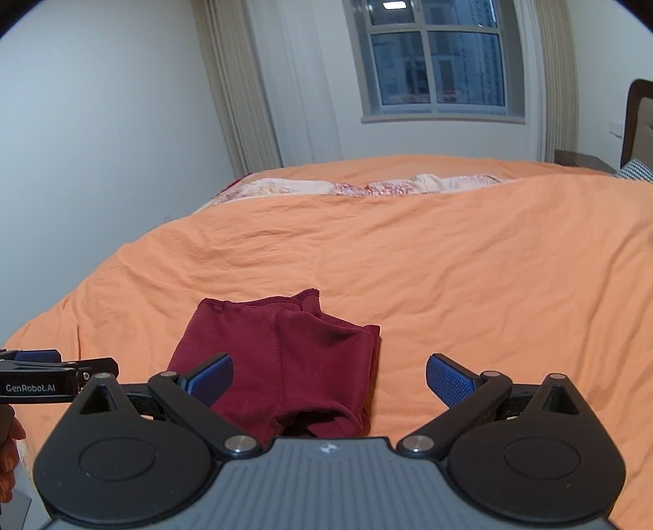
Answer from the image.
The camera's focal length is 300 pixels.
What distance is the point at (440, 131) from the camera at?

It's about 2204 millimeters away.

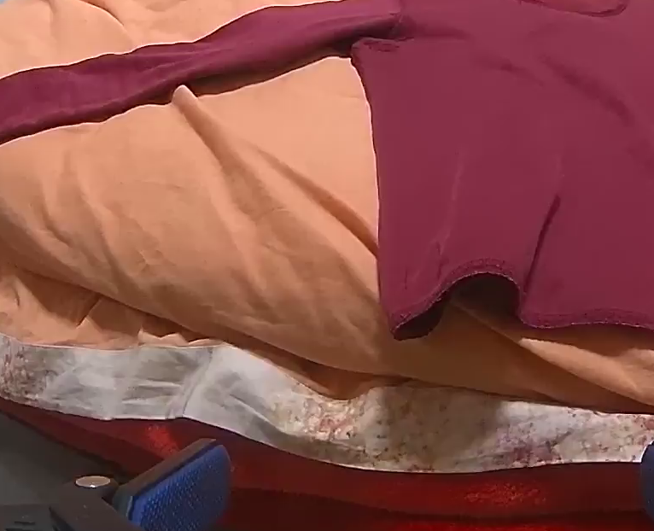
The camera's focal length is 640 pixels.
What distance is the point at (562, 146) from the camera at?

It's about 471 millimeters away.

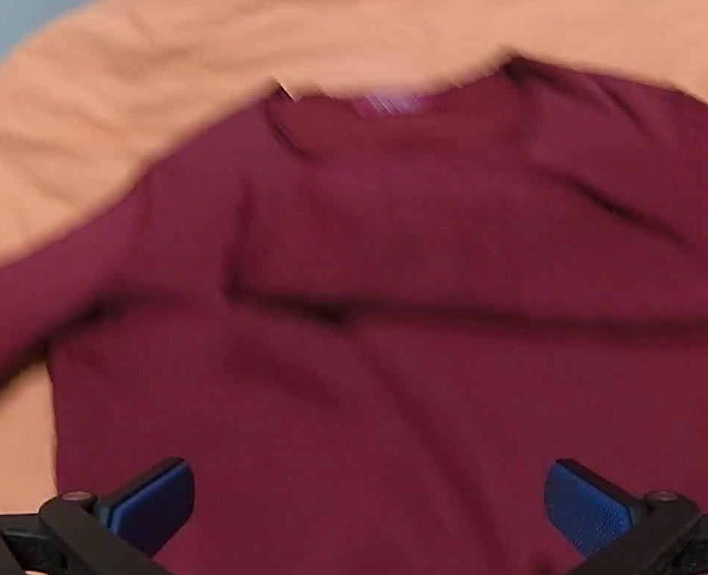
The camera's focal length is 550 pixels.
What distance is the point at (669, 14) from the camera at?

It's about 403 millimeters away.

